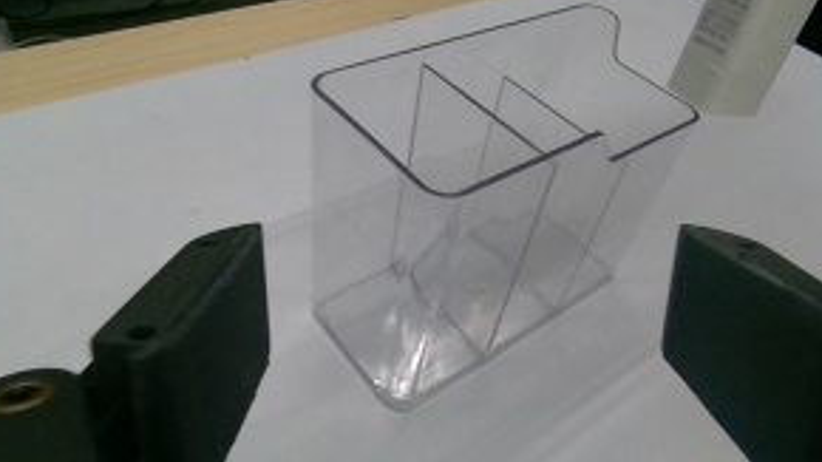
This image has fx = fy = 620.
Planning a pinch grasp on the container at pixel (497,137): how wide is it? Use a full sentence.
Answer:
Side to side, the width of the container at pixel (497,137) is about 14.2 centimeters.
At what distance from the camera does the container at pixel (497,137) appear? Use a full sentence.
Answer:
From where the picture was taken, the container at pixel (497,137) is about 19.7 centimeters away.
